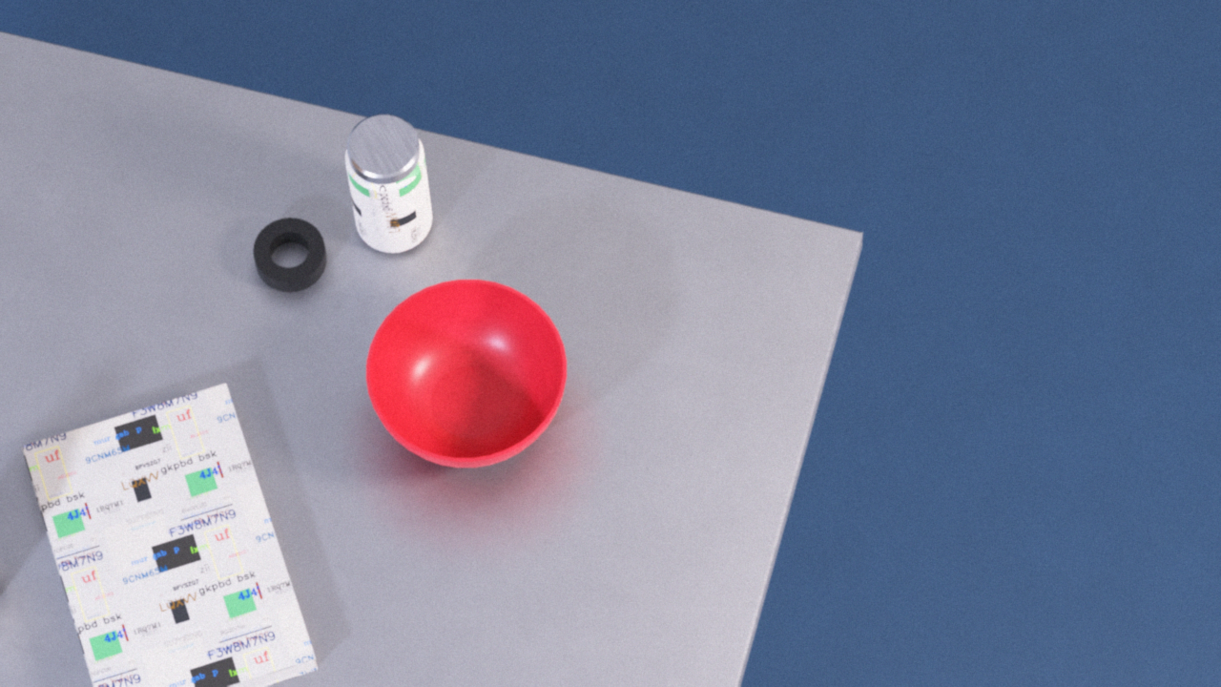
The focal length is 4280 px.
What's the depth of the book near (169, 550) in this frame?
333cm from the camera.
What's farther from the viewpoint: pixel (6, 23) or the bowl near (466, 372)?
Probably pixel (6, 23).
How far into the scene is the jar near (388, 183), counting from the camera?
About 335cm from the camera.
Report the depth value at pixel (517, 192).
I'd say 348cm.
